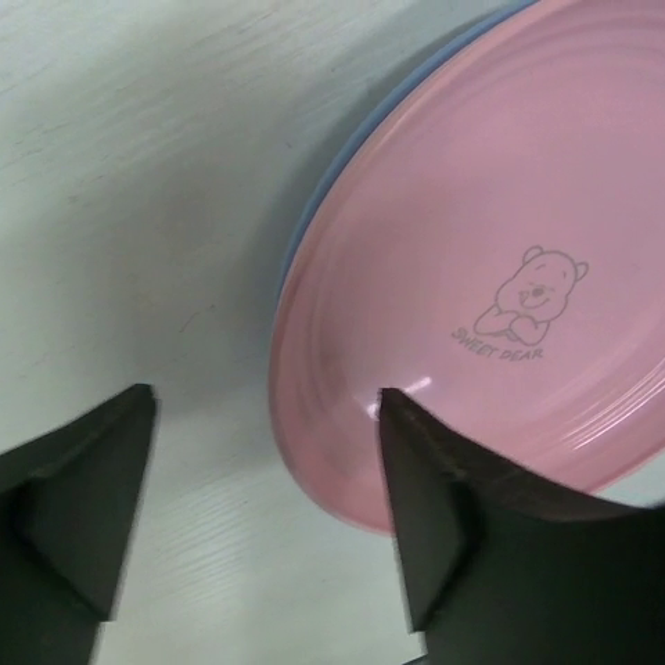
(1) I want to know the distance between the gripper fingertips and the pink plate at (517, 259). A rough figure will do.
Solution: Distance is 10 cm.
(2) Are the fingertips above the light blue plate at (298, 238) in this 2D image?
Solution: No.
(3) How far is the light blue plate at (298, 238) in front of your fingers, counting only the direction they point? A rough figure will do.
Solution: 5 cm forward.
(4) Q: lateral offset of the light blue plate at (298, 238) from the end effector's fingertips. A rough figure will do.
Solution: 1 cm to the right to line up with the light blue plate at (298, 238).
